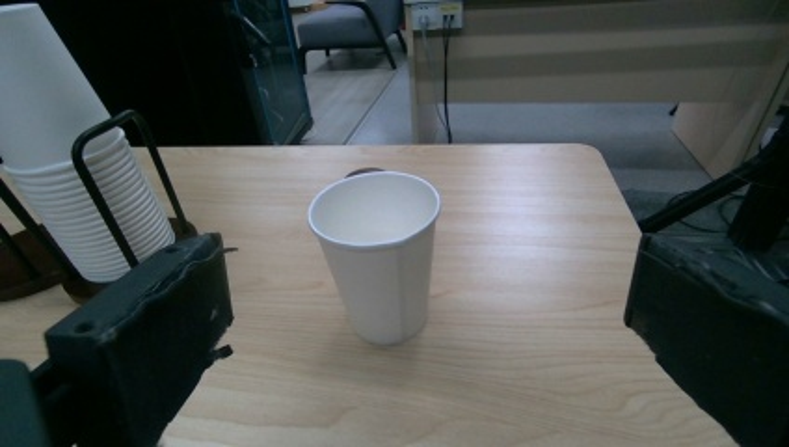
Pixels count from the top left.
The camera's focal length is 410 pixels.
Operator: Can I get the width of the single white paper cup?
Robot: 62 millimetres
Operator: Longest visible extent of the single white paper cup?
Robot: 105 millimetres
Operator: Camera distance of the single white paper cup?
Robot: 206 millimetres
